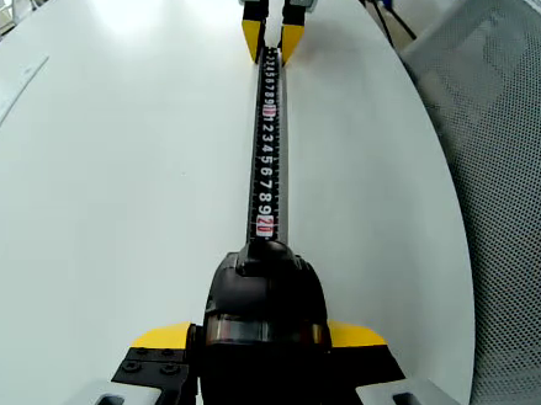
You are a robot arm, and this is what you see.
<question>Check whether the distance from the camera to point <149, 36> is below 700 mm. Reply YES or NO.</question>
<answer>YES</answer>
<question>What's the depth to point <443, 304>?</question>
<answer>The camera is 158 mm from point <443, 304>.</answer>
<question>Which is closer: point <165, 400>, point <376, 321>?</question>
<answer>It's point <165, 400>.</answer>
<question>Between point <160, 304> and point <443, 304>, how far is it?</question>
<answer>They're about 205 mm apart.</answer>
<question>I'd like to know which is nearer the camera: point <160, 304> or point <168, 53>.</question>
<answer>That's point <160, 304>.</answer>
